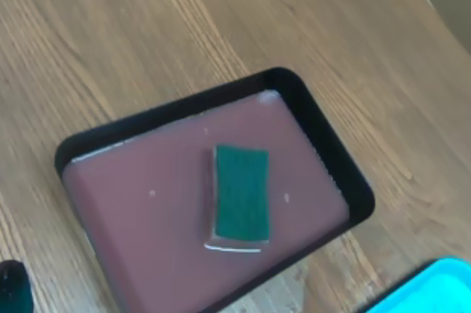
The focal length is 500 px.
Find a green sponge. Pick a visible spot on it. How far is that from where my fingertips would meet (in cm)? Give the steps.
Where the fingertips would meet: pixel (265, 288), depth ≈ 9.5 cm
Green sponge: pixel (240, 163), depth ≈ 47.7 cm
Forward = object depth - fingertip depth = 47.7 - 9.5 = 38.2 cm
Right of the fingertips ≈ -2.8 cm
Down from the fingertips ≈ 1.4 cm
Straight-line distance = √(forward² + right² + down²) = √(38.2² + (-2.8)² + 1.4²) = 38.3 cm
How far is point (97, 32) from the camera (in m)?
0.523
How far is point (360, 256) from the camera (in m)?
0.519
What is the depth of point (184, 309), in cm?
41.8
